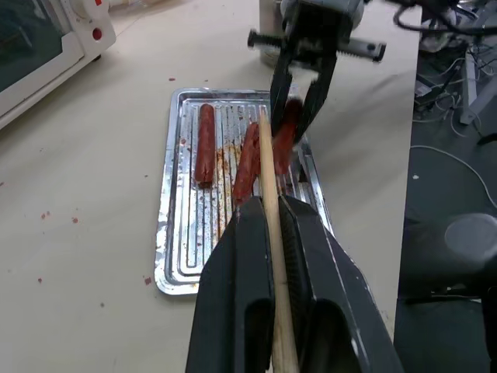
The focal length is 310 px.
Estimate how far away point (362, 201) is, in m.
0.263
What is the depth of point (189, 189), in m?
0.274
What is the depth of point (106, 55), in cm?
41.4
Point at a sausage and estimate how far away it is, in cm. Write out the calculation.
Pixel: (206, 148)
Edges: (197, 144), (215, 145)
Apparent size = sqrt((215 - 197)^2 + (145 - 144)^2) = 18 px
Physical size ≈ 1.8 cm
Depth = focal length * physical size / apparent size = 310 * 1.8 / 18 = 31.0 cm
